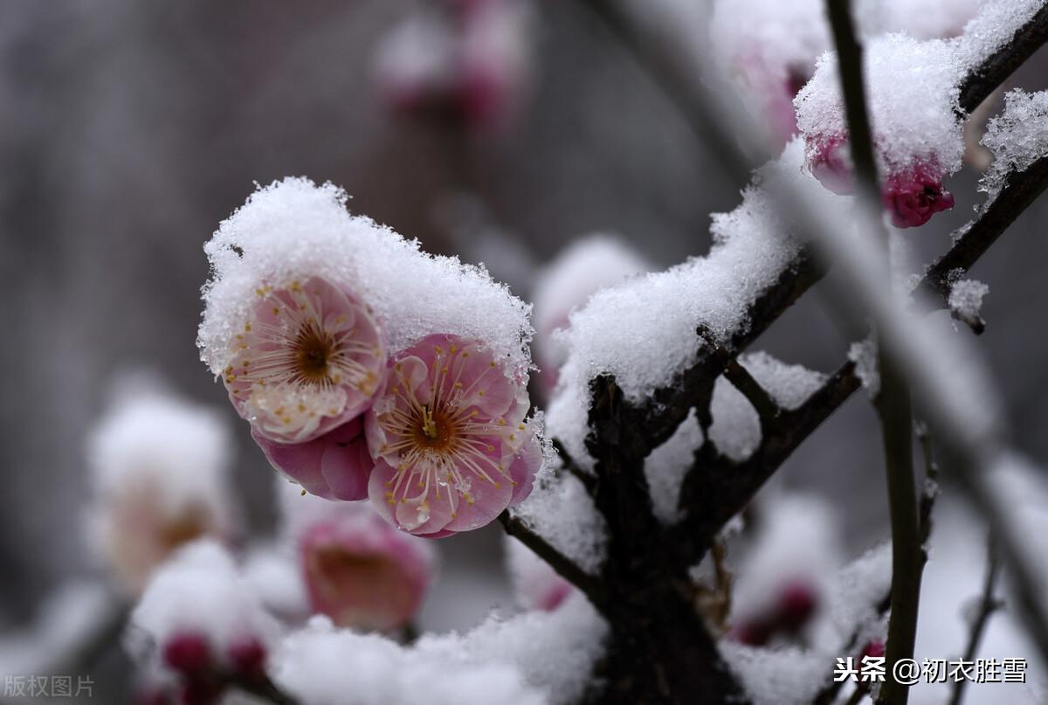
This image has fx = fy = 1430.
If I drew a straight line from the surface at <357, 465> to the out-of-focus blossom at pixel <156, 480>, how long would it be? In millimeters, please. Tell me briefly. 110 millimetres
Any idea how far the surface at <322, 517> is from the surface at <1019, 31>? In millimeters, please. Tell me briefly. I'd say 87 millimetres.
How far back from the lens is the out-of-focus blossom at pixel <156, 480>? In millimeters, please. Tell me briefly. About 207 millimetres.
